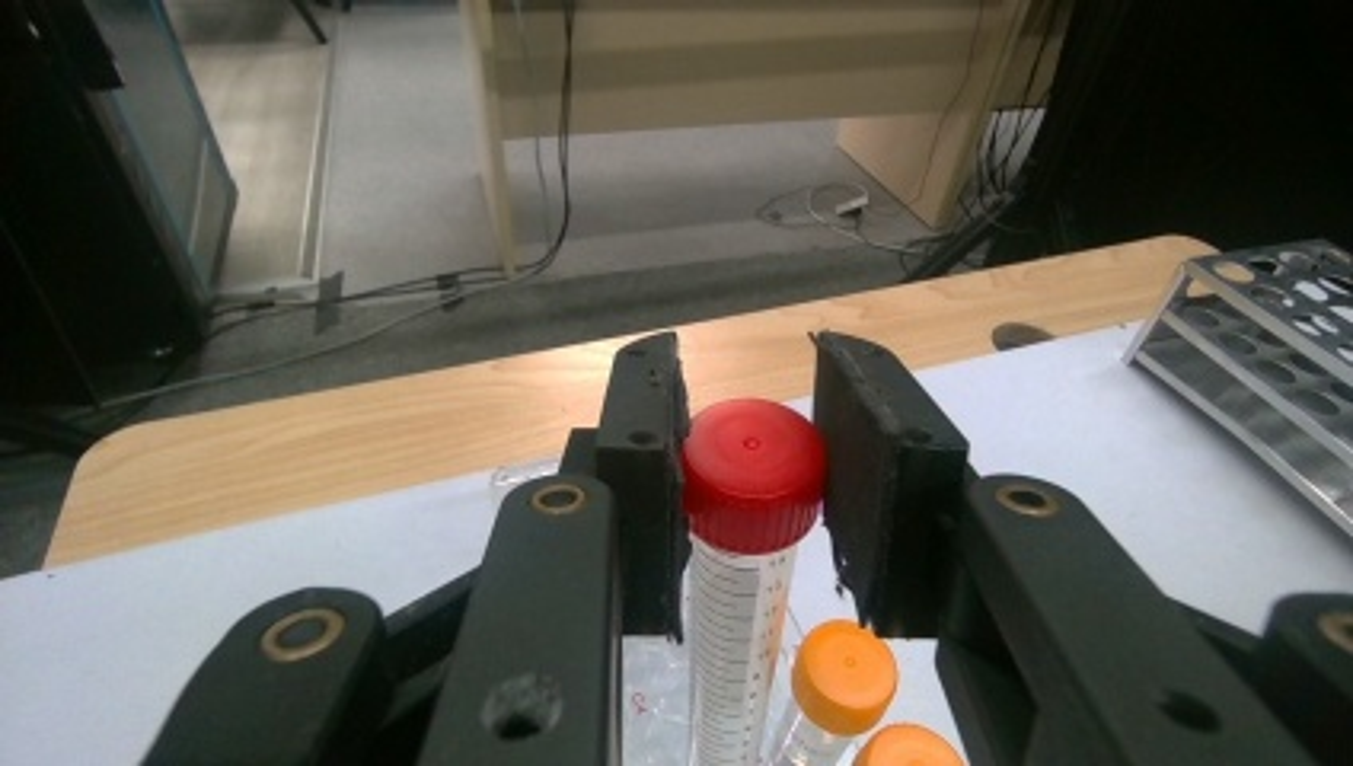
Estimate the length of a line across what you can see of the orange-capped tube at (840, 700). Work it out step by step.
Real span ≈ 1.9 cm
Endpoints: (791, 686), (883, 712)
Span in pixels = √((883 − 791)² + (712 − 686)²) = 96 px
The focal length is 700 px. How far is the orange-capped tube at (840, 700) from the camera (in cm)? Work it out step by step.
Depth = focal length × real span / span in pixels = 700 × 1.9 / 96 = 13.9 cm
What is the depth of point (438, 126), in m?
2.211
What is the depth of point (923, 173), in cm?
185.0
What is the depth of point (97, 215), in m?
1.041
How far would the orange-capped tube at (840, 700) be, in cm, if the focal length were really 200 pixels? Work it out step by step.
Depth = focal length × real span / span in pixels = 200 × 1.9 / 96 = 4.0 cm
